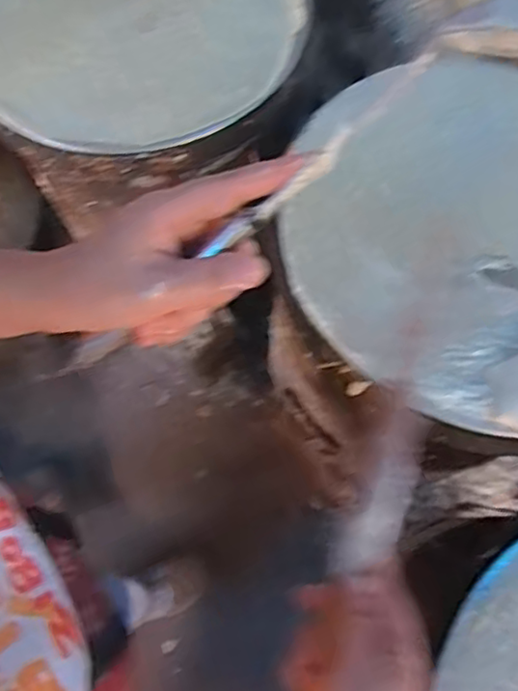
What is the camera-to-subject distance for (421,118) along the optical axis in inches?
23.10

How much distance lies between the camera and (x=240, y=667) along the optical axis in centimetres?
129.4

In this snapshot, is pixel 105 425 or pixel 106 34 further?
pixel 105 425

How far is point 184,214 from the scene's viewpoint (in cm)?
29.1

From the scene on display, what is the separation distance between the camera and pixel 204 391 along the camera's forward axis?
4.544 feet

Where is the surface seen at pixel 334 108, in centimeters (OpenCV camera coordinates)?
(7.6, -24.1, 59.7)

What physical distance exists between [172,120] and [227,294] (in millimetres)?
339

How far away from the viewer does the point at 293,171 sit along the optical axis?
28.2 cm

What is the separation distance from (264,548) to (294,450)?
0.189 metres

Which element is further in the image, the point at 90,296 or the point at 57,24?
the point at 57,24

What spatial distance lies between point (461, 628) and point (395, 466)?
0.127m

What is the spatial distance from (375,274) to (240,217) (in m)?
0.272

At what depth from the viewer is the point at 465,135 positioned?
0.589 metres

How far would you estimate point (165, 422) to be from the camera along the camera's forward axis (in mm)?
1386

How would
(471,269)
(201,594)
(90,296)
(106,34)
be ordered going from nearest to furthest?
(90,296) → (471,269) → (106,34) → (201,594)

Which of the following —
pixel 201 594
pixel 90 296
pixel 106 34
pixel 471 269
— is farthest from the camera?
pixel 201 594

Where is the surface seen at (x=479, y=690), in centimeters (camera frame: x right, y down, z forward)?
(15.3, 23.3, 50.3)

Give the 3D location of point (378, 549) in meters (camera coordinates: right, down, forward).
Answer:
(0.083, 0.137, 0.482)

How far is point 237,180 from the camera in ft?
0.934

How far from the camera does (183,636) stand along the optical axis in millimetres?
1274

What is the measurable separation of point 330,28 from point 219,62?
152mm

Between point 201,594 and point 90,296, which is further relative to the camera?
point 201,594
